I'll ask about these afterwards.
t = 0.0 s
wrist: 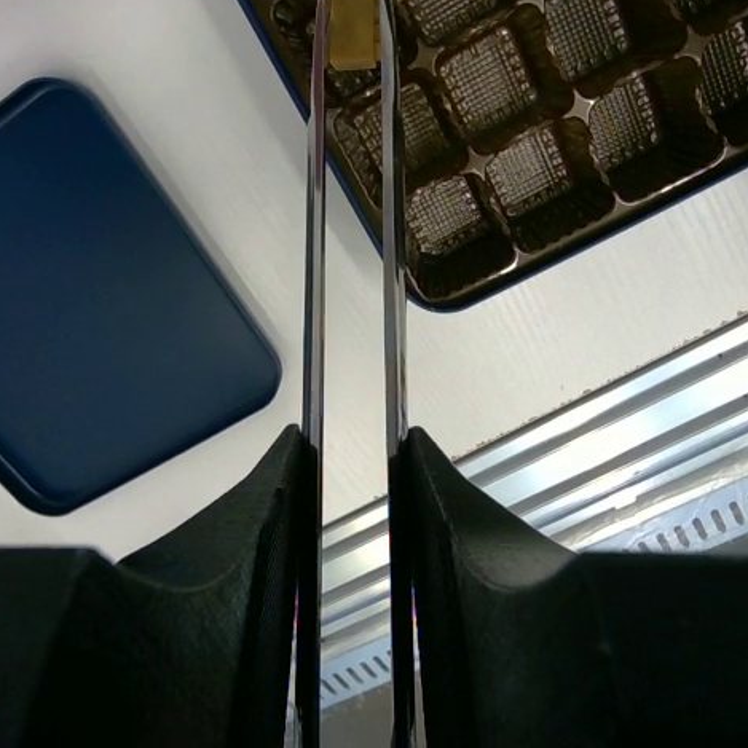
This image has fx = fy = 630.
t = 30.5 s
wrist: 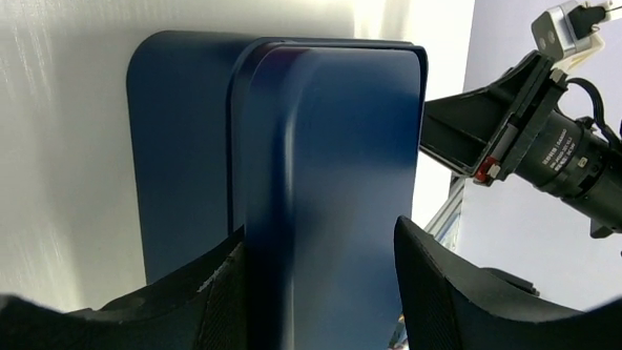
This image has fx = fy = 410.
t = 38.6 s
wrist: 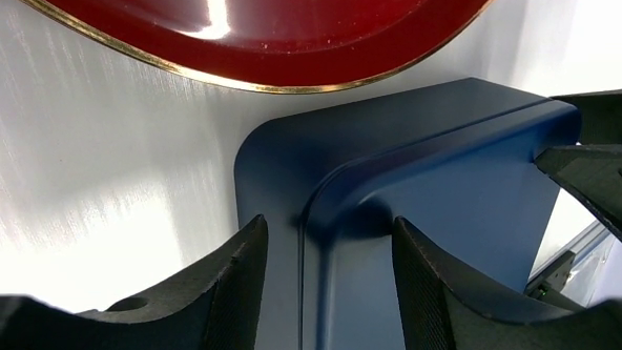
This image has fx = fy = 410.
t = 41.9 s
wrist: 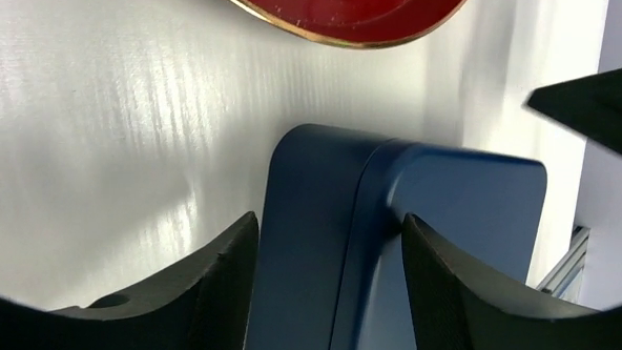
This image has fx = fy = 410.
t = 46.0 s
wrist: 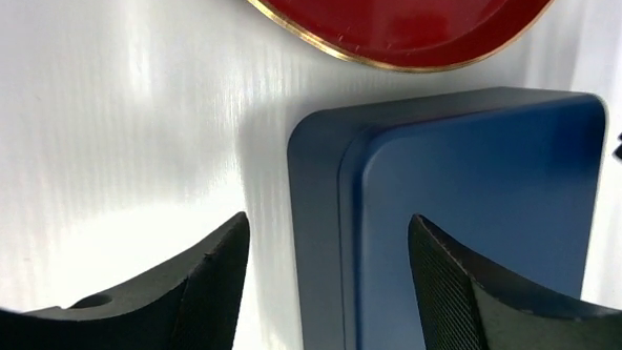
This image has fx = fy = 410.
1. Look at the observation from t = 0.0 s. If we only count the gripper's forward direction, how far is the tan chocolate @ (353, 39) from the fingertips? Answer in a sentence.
For the fingertips to be even with the tan chocolate @ (353, 39), the arm must advance 0.062 m.
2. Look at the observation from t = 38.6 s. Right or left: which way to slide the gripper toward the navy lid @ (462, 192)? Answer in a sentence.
The lateral correction needed for the navy lid @ (462, 192) is to the right.
